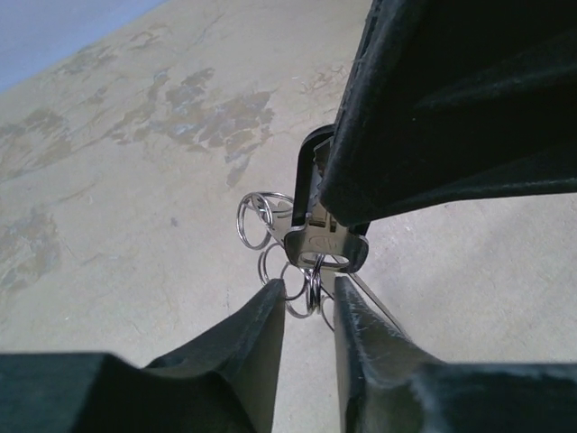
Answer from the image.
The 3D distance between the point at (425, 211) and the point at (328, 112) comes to 13.4 cm.
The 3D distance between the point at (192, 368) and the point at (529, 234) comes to 25.2 cm.
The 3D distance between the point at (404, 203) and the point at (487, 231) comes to 20.4 cm.
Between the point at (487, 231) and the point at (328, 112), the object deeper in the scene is the point at (328, 112).
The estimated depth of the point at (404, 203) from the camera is 8.3 cm.
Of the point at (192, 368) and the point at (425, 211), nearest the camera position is the point at (192, 368).
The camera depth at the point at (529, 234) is 24.5 cm.
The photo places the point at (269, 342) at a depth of 10.8 cm.
